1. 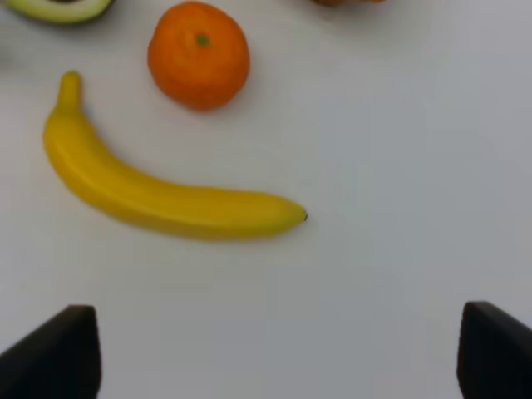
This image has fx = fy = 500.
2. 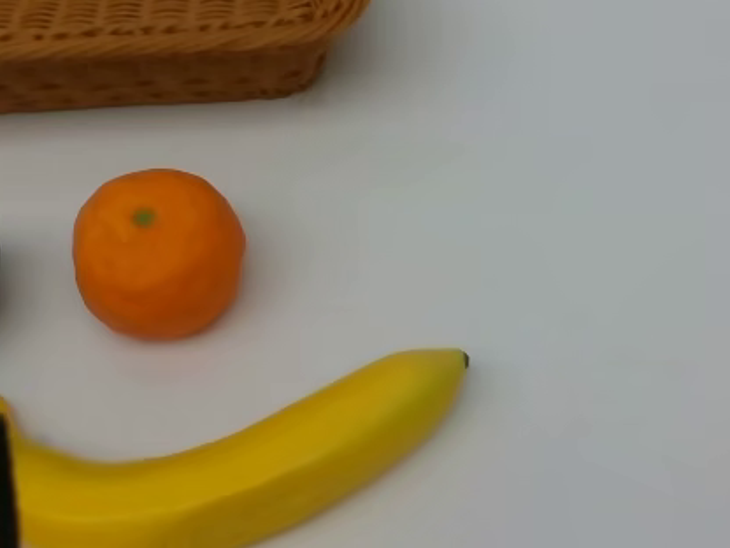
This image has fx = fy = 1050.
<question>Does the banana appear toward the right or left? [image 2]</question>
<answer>left</answer>
